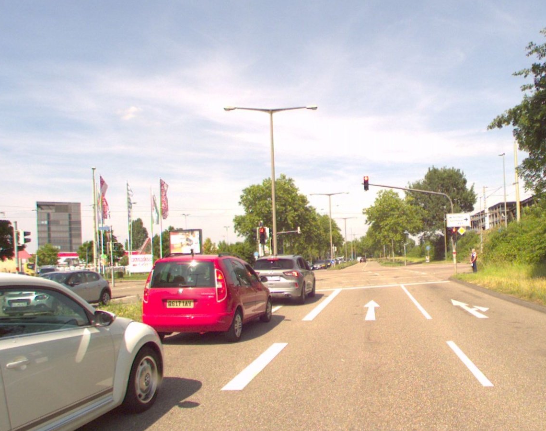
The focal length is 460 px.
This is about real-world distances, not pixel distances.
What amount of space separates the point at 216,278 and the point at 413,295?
34.5 feet

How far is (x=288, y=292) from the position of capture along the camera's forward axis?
48.1ft

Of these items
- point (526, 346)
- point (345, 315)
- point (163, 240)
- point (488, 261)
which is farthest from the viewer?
point (163, 240)

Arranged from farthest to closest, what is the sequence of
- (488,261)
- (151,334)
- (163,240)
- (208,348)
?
1. (163,240)
2. (488,261)
3. (208,348)
4. (151,334)

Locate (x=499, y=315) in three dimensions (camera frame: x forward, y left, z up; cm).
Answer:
(1048, -561, -242)

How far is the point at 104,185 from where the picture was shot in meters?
59.2

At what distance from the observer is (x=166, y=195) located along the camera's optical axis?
61.7 m

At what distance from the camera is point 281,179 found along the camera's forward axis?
228 ft

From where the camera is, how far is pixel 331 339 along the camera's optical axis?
8.41 meters

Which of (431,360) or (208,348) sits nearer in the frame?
(431,360)

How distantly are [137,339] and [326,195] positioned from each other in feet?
194

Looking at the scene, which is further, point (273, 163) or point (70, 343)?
point (273, 163)

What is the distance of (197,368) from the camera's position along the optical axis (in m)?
6.81

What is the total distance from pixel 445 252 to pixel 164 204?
1729 inches

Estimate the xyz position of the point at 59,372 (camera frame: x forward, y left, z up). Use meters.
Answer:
(3.78, 1.54, -1.17)

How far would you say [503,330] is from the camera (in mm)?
8335

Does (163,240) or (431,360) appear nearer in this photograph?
(431,360)

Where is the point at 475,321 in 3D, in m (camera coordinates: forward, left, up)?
(9.79, -4.65, -2.38)

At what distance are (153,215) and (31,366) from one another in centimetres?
6448

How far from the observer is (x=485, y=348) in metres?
6.83

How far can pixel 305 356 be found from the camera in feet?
23.3

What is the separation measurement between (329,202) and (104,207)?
87.8 feet

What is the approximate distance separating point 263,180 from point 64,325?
64.3m
